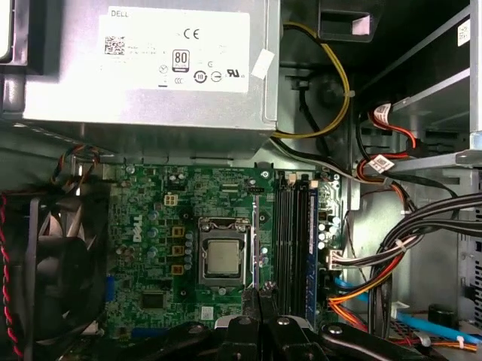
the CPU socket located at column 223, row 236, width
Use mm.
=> 47 mm
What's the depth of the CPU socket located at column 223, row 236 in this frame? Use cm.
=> 28.9 cm
